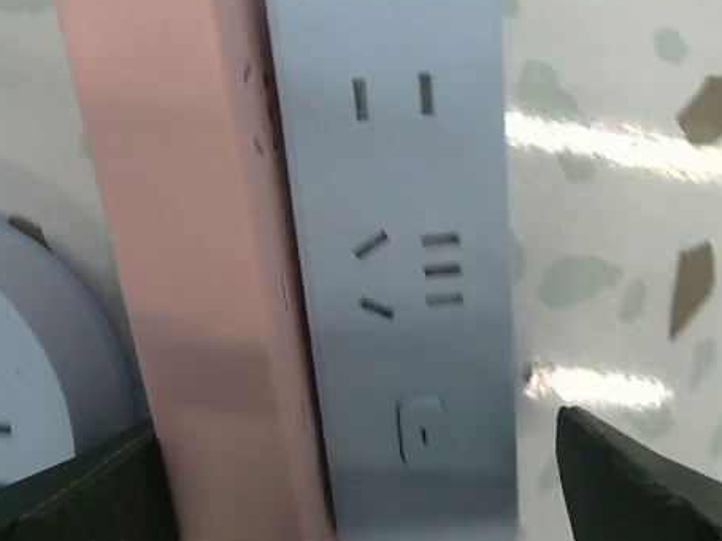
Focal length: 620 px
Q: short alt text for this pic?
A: Blue-grey power strip beside a pink block
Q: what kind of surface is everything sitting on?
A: Shiny speckled terrazzo
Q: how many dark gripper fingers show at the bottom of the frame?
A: Two dark gripper fingers are visible.
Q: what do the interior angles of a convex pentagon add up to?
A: They add up to 540 degrees.
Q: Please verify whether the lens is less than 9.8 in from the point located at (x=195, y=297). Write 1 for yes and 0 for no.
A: 1
